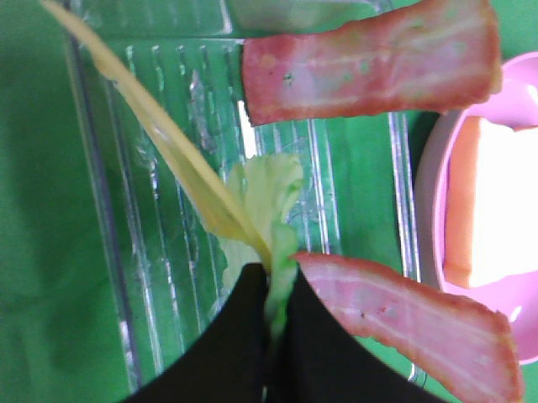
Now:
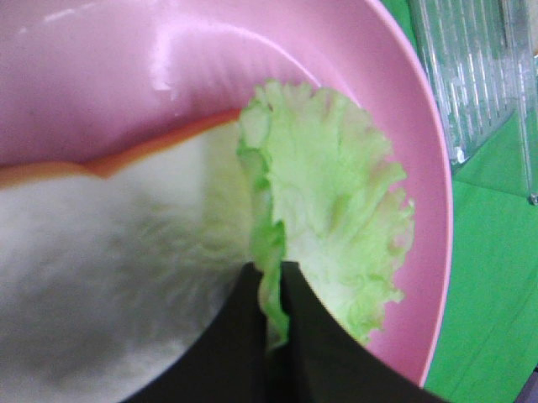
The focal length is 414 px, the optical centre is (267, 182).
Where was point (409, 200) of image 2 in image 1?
out of view
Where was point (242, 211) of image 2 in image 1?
out of view
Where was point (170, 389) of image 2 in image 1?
on the gripper
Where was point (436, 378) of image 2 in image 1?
out of view
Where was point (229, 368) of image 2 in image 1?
on the gripper
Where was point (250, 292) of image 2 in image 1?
on the gripper
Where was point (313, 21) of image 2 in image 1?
out of view
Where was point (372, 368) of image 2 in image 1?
on the gripper
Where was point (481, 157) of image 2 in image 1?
out of view
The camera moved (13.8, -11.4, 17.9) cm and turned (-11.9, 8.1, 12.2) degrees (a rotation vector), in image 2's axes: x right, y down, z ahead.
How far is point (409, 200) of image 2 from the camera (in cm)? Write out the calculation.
Same point in image 1: out of view, so can't triangulate
Depth by eye ≈ 17.5 cm
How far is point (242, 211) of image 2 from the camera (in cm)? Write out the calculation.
Same point in image 1: out of view, so can't triangulate
Depth by eye ≈ 11.0 cm
